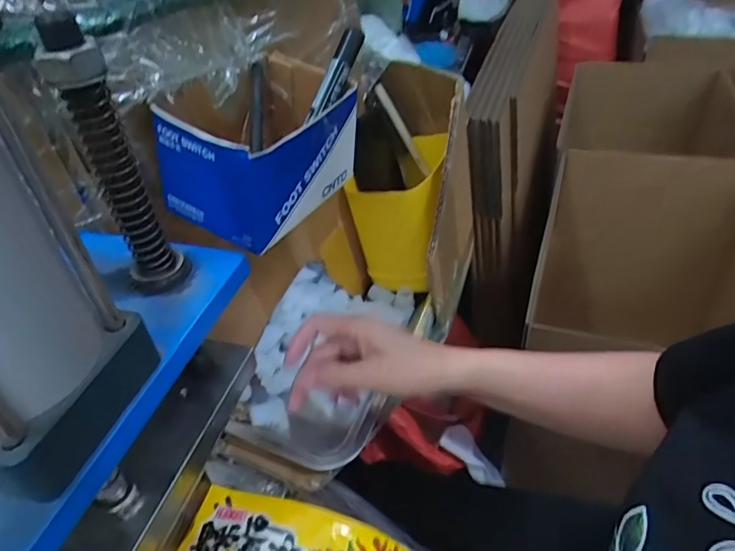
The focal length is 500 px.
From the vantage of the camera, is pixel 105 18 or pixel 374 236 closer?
pixel 105 18

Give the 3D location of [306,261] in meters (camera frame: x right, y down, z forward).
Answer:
(-0.060, -0.013, 0.489)

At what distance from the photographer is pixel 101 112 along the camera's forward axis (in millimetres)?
220

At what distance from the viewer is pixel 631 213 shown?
1.159 meters

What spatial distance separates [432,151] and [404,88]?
7.9 cm

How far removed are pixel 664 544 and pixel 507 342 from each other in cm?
105.3

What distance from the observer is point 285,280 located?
18.79 inches

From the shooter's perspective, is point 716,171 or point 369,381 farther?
point 716,171

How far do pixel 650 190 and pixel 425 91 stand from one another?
29.47 inches

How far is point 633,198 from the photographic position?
110.9 cm

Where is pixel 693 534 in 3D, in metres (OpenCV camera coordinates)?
(0.149, 0.119, 0.230)

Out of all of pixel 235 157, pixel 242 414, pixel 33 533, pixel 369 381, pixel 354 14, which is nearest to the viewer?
pixel 33 533

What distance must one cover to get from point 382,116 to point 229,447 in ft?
1.262

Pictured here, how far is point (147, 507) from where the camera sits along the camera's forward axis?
267 mm

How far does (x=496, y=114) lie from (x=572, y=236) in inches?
16.08

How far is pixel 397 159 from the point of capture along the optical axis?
60.3 centimetres

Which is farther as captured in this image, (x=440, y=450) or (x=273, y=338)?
(x=440, y=450)

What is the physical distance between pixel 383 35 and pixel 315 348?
82.5cm

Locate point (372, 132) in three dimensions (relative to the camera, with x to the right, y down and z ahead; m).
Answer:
(0.006, -0.165, 0.580)

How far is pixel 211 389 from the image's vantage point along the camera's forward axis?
0.328 m

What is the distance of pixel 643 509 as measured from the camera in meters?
0.253

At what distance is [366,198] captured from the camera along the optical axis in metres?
0.508

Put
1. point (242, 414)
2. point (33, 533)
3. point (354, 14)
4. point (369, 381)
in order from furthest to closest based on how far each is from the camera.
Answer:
point (354, 14) > point (242, 414) > point (369, 381) > point (33, 533)
